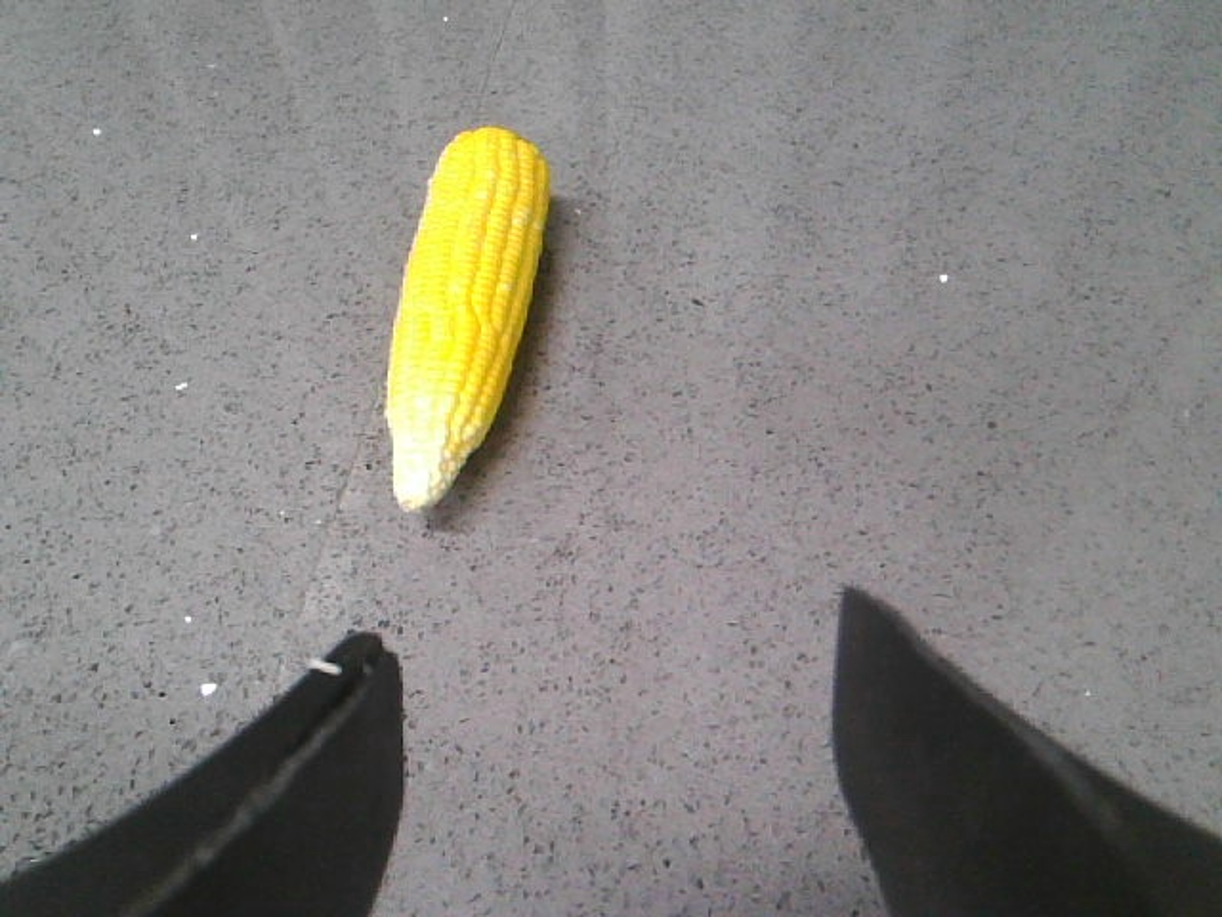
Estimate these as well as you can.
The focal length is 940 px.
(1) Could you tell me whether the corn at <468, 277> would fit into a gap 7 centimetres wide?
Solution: Yes
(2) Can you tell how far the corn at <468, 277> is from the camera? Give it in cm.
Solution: 34.9
